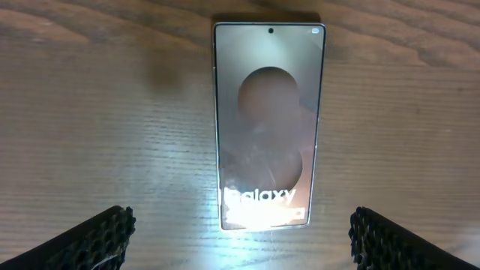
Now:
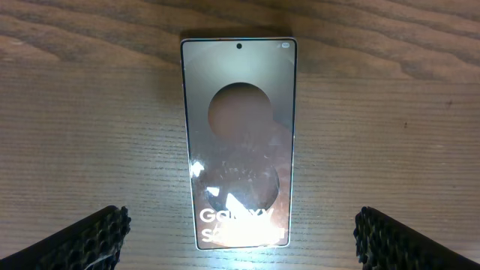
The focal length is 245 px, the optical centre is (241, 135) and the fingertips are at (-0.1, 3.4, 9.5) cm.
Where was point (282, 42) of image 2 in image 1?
[312, 28]
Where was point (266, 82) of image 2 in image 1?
[295, 66]
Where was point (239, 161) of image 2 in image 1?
[266, 143]
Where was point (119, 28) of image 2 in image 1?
[151, 10]
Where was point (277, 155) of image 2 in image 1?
[302, 138]
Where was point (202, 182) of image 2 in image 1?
[229, 165]
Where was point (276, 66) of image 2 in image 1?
[305, 51]
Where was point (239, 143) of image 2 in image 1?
[267, 126]
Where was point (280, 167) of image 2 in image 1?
[304, 150]
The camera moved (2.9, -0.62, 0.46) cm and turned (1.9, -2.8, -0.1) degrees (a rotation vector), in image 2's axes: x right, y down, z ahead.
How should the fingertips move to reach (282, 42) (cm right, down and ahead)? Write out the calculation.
Match in image 1: (312, 28)
Lens distortion: small
Without the rotation = (312, 28) rotated by (-1.9, 2.8, 0.1) degrees = (324, 36)
Shift in x = 324 - 282 = 42 px
Pixels from centre = 324 - 241 = 83 px
Depth = (focal length * move right - pixels from centre * move ahead) / shift = (245 * 2.9 - 83 * 0.46) / 42 = (710.5 - 38.18) / 42 = 672.32 / 42 = 16.0 cm
Right of the camera = (x - centre x) * depth / focal length = (282 - 241) * 16.0 / 245 = 2.7 cm
Down from the camera = (y - centre y) * depth / focal length = (42 - 135) * 16.0 / 245 = -6.1 cm
Offset = (right, down, depth) - fingertips = (2.7, -6.1, 16.0) - (-0.1, 3.4, 9.5) = (2.8, -9.5, 6.5) cm
Between the fingers? no
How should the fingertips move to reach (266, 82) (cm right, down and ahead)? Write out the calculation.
Match in image 1: (295, 66)
Lens distortion: small
Without the rotation = (295, 66) rotated by (-1.9, 2.8, 0.1) degrees = (307, 74)
Shift in x = 307 - 266 = 41 px
Pixels from centre = 307 - 241 = 66 px
Depth = (focal length * move right - pixels from centre * move ahead) / shift = (245 * 2.9 - 66 * 0.46) / 41 = (710.5 - 30.36) / 41 = 680.14 / 41 = 16.6 cm
Right of the camera = (x - centre x) * depth / focal length = (266 - 241) * 16.6 / 245 = 1.7 cm
Down from the camera = (y - centre y) * depth / focal length = (82 - 135) * 16.6 / 245 = -3.6 cm
Offset = (right, down, depth) - fingertips = (1.7, -3.6, 16.6) - (-0.1, 3.4, 9.5) = (1.8, -7.0, 7.1) cm
Between the fingers? no
